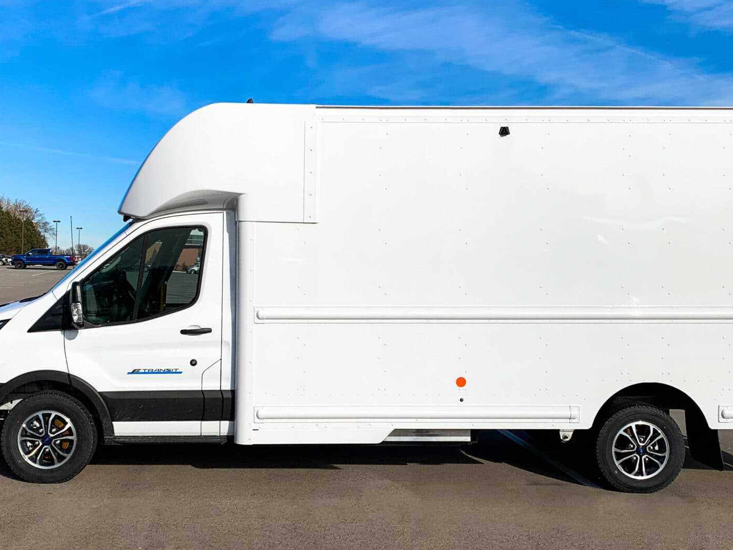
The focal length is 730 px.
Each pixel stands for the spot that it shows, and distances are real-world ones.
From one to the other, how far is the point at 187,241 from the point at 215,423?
1472 millimetres

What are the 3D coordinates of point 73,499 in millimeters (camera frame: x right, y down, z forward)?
(-2214, 1709, 5705)

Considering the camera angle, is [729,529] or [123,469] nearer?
[729,529]

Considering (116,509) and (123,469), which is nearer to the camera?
(116,509)

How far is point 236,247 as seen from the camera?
5.94 metres

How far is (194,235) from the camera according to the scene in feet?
19.8

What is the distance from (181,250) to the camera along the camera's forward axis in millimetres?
6020

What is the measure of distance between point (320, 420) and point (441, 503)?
1142mm

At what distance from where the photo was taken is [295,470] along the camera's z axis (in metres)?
6.44

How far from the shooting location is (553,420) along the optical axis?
5.67m

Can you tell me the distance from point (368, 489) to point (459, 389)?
1.13m

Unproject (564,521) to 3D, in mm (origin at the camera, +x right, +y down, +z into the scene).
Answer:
(1439, 1787, 5158)

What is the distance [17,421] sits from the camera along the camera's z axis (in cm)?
605

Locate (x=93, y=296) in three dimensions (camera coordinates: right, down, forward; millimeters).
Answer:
(-2170, 180, 6066)

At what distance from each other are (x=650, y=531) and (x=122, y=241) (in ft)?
15.1

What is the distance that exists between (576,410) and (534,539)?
121 centimetres

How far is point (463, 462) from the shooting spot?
6815 millimetres

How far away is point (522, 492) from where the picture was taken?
19.1 ft

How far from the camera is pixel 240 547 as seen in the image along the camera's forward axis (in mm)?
4760

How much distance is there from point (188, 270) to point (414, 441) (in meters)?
2.27
